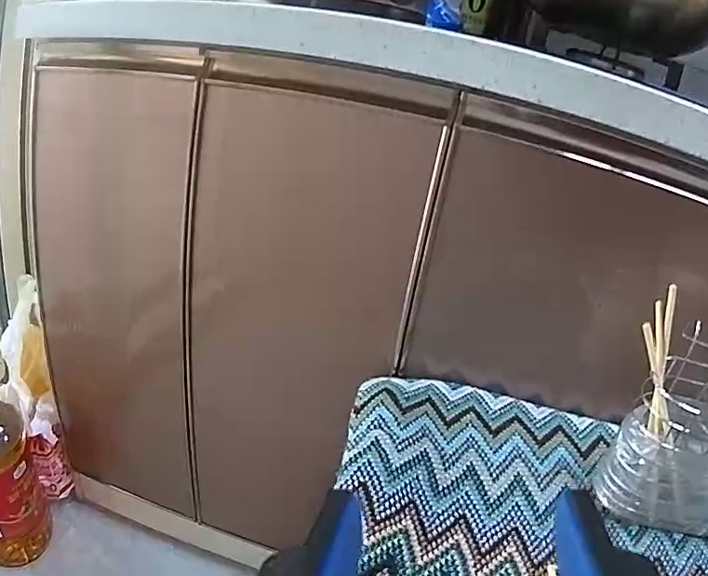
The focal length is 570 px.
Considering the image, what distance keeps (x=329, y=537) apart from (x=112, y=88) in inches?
24.17

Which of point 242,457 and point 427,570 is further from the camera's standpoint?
point 242,457

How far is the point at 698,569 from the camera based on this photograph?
1.198 ft

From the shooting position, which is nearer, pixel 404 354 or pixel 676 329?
pixel 676 329

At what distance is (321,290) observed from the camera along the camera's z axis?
595 mm

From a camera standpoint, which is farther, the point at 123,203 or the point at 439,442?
the point at 123,203

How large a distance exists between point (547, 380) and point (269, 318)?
12.04 inches

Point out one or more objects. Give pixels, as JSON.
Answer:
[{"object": "wire utensil holder", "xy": [691, 454]}]

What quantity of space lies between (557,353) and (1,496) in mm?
782

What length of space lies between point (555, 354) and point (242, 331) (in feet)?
1.131

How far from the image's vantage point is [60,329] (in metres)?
0.740

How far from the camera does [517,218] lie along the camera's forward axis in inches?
19.88

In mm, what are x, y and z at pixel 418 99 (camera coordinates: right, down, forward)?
(52, -170, 491)

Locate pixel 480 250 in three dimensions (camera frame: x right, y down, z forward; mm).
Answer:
(118, -36, 529)

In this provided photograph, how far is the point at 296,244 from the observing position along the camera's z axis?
0.582m

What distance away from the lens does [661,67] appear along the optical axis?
0.671m

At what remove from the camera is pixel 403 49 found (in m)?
0.472

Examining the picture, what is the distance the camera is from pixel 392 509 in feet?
1.321
